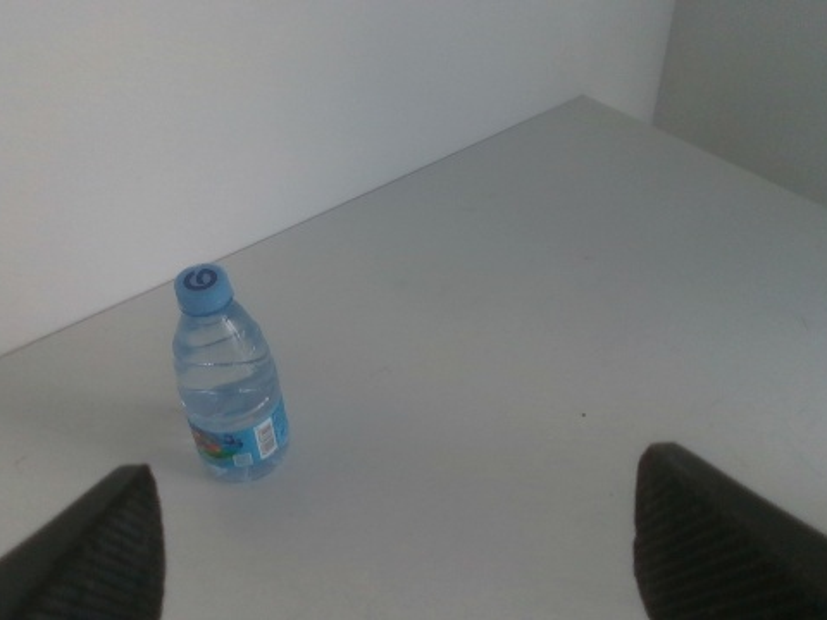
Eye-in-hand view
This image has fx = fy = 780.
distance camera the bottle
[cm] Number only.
48.8

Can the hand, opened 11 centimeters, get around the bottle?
Yep

